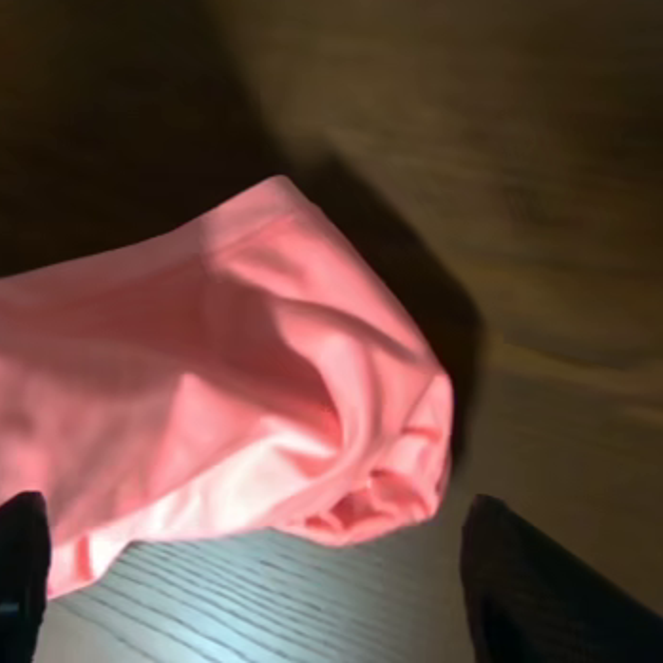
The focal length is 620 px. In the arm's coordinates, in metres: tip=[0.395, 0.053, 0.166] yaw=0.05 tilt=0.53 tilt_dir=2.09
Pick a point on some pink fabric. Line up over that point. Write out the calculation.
Pink fabric: pixel (190, 380)
Spot straight below the gripper: (341, 438)
Gap right in the image ≈ -0.047 m
Gap up in the image ≈ 0.018 m
Image right, in the arm's axes = (cos(yaw), sin(yaw)) = (cos(0.05), sin(0.05)) = (0.999, 0.050)
Image up, in the arm's axes = (-sin(yaw), cos(yaw)) = (-0.050, 0.999)
Move = gap right · image right + gap up · image up = -0.047 · (0.999, 0.050) + 0.018 · (-0.050, 0.999) = (-0.048, 0.016) m
New position = tip + move = (0.395, 0.053) + (-0.048, 0.016) = (0.347, 0.069) m
Distance to move = √((-0.048)² + 0.016²) = 0.051 m
Lined up before moving (within 0.02 m)? 0.051 ≥ 0.02, so no
